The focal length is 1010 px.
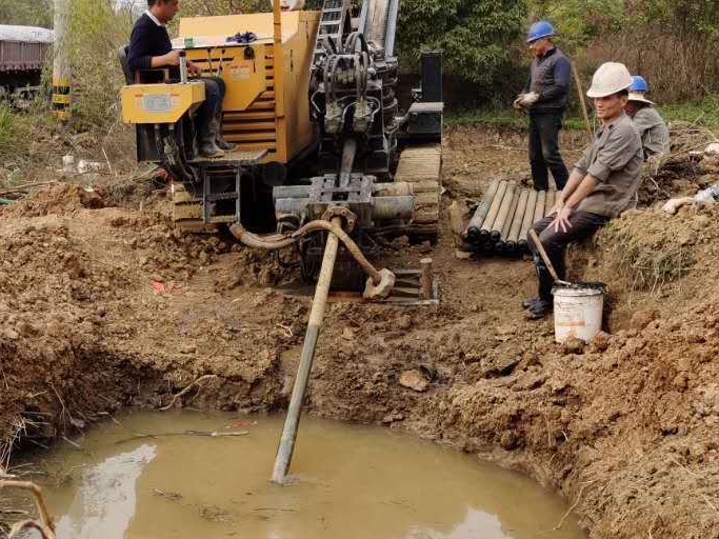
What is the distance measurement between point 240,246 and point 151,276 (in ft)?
3.00

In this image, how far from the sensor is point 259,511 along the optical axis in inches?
195

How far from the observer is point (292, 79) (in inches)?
321

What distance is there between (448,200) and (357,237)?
3.20 m

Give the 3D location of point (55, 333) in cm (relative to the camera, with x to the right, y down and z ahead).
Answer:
(-185, 38, 593)

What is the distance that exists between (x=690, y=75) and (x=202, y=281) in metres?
11.4

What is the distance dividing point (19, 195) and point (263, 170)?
4.25m

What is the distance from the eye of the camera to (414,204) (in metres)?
7.69

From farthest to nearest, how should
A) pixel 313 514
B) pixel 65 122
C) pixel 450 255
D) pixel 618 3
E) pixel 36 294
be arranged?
pixel 618 3 > pixel 65 122 > pixel 450 255 > pixel 36 294 > pixel 313 514

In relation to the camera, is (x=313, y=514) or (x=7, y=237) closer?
(x=313, y=514)

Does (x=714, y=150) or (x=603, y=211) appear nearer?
(x=603, y=211)

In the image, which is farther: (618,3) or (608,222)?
(618,3)

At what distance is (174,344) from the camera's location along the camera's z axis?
6.47 metres

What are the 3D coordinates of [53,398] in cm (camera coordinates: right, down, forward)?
(-178, 75, 565)

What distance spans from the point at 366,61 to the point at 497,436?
3575mm

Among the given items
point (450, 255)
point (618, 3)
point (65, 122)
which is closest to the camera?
point (450, 255)

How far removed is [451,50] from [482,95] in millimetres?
1877

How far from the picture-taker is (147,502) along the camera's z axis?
5013mm

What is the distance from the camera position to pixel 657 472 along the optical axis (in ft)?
14.5

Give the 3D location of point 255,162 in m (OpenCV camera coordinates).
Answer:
(-0.78, -0.80, 7.54)

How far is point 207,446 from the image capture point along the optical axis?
18.6 ft

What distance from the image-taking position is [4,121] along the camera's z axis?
557 inches

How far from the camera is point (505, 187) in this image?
1012 centimetres
